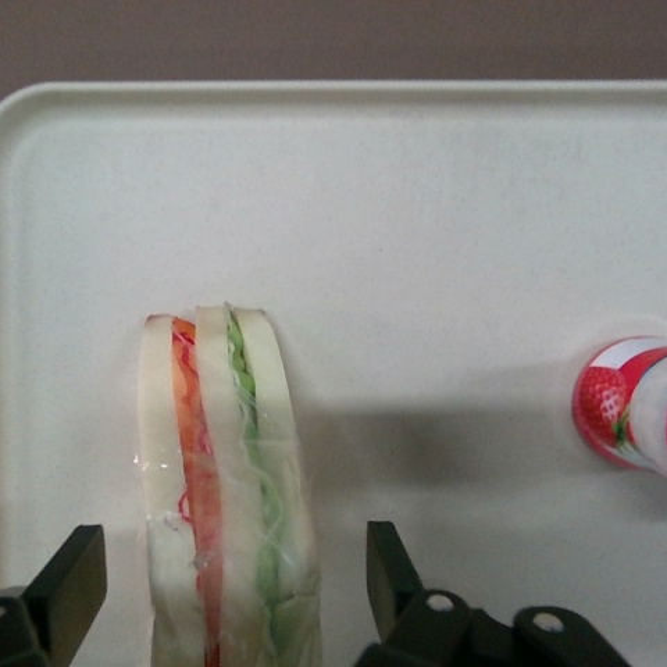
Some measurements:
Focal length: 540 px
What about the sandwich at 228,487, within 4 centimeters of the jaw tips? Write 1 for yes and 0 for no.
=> 1
